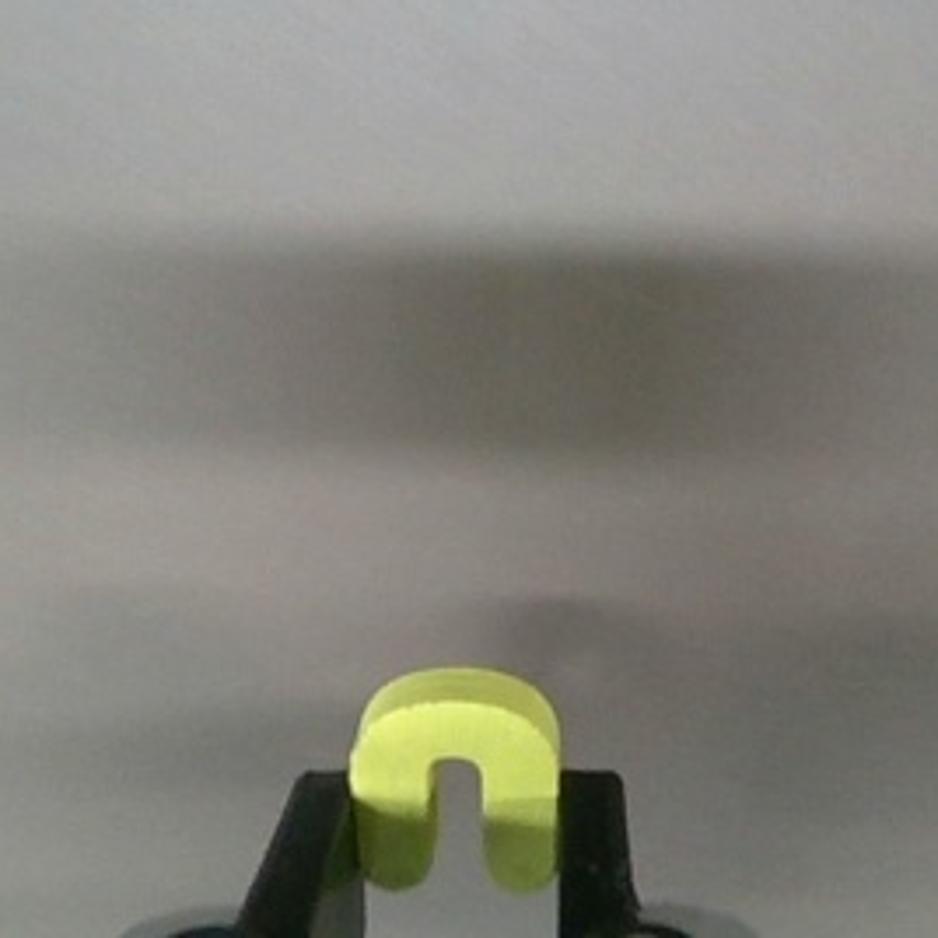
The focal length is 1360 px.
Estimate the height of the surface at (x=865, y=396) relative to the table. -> 0.0 centimeters
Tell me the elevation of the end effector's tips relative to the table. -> 4.3 centimeters
